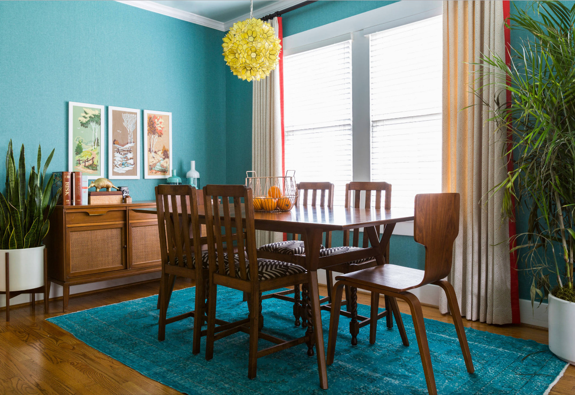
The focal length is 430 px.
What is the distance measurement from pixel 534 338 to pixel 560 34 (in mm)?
1861

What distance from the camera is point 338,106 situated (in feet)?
13.7

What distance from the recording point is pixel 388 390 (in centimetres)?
202

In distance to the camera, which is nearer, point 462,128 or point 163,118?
point 462,128

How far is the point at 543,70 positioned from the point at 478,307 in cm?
172

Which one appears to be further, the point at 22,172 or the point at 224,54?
the point at 22,172

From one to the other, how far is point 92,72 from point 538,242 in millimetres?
4006

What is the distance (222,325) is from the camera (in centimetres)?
252

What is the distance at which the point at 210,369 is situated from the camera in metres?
2.26

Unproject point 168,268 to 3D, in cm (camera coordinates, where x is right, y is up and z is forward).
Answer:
(-76, -45, 271)

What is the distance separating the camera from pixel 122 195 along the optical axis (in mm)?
4000

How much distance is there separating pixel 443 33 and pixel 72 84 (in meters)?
3.24

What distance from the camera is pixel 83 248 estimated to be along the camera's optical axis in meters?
3.54

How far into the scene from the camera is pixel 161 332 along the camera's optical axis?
2676 mm

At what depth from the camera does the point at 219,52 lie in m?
5.15

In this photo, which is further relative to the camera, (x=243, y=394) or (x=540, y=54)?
(x=540, y=54)

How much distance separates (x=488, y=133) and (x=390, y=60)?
1.16 meters

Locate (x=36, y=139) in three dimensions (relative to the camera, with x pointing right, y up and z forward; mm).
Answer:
(-2169, 504, 3678)

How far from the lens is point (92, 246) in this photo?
360cm

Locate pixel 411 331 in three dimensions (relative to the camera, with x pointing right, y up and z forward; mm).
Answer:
(820, -886, 2820)

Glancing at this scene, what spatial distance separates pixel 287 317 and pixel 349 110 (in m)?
2.05

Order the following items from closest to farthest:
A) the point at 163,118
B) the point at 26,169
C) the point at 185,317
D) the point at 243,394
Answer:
the point at 243,394 < the point at 185,317 < the point at 26,169 < the point at 163,118

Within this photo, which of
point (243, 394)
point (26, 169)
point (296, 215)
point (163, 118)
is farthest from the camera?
point (163, 118)
